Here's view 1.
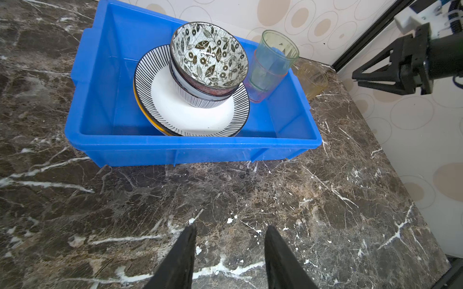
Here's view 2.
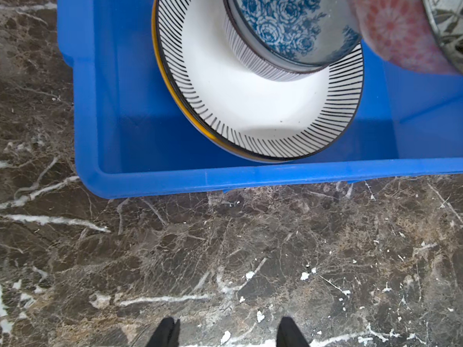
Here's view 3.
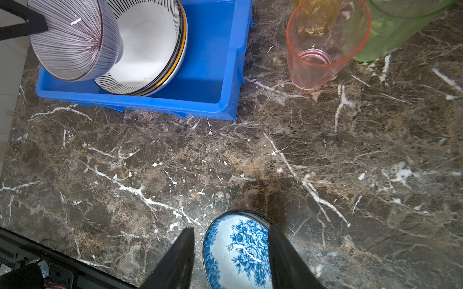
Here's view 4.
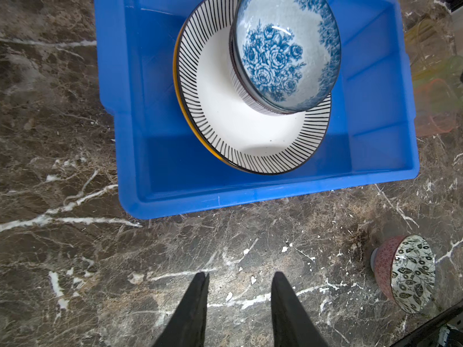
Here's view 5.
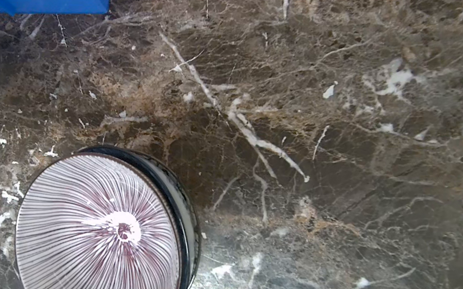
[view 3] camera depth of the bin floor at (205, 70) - 12.1 inches
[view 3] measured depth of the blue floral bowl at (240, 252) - 9.4 inches
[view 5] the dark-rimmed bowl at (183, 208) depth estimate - 6.3 inches
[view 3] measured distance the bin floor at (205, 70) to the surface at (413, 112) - 12.8 inches
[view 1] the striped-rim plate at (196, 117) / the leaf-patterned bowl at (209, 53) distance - 4.2 inches
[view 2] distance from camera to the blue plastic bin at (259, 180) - 6.8 inches
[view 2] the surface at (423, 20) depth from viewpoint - 3.9 inches
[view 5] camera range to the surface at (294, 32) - 10.0 inches
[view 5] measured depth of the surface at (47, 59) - 9.7 inches
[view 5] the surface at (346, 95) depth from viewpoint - 9.9 inches
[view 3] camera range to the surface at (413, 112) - 8.8 inches
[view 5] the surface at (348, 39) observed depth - 10.0 inches
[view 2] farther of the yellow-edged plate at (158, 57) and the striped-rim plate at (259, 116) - the striped-rim plate
